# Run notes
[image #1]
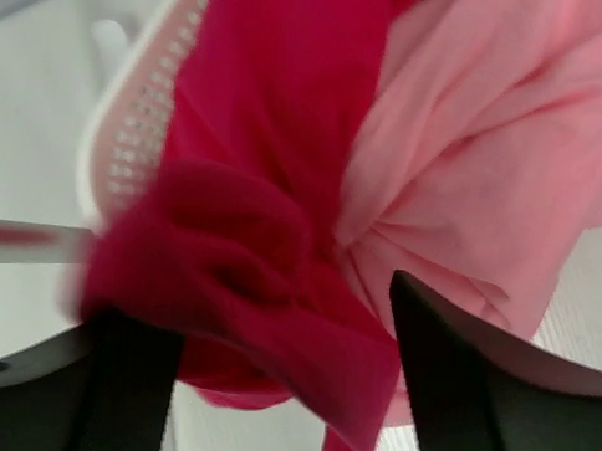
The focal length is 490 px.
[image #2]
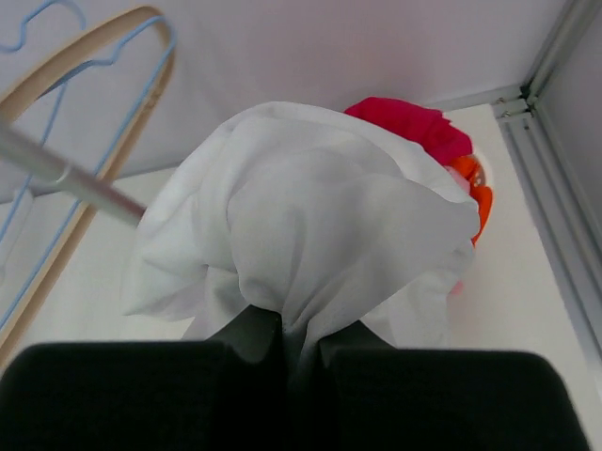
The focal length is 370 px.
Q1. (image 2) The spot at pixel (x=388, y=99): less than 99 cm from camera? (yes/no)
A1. yes

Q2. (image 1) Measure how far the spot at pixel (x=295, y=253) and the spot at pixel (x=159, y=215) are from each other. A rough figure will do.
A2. about 4 cm

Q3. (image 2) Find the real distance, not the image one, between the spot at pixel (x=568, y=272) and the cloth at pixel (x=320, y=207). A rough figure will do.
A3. about 57 cm

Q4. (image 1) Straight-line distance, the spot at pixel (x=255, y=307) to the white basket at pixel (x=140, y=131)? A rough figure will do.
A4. about 25 cm

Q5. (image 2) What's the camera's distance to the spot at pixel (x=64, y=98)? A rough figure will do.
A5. about 54 cm

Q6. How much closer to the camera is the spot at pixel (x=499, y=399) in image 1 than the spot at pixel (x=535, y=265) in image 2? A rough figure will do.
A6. 45 cm

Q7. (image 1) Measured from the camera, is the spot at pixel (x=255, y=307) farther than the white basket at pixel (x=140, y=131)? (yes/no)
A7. no

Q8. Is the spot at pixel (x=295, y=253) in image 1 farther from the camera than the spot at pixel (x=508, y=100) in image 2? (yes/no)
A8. no

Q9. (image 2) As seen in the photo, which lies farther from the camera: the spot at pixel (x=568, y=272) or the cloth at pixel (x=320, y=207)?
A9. the spot at pixel (x=568, y=272)

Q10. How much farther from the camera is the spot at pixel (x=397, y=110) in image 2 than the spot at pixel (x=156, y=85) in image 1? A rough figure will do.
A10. 21 cm

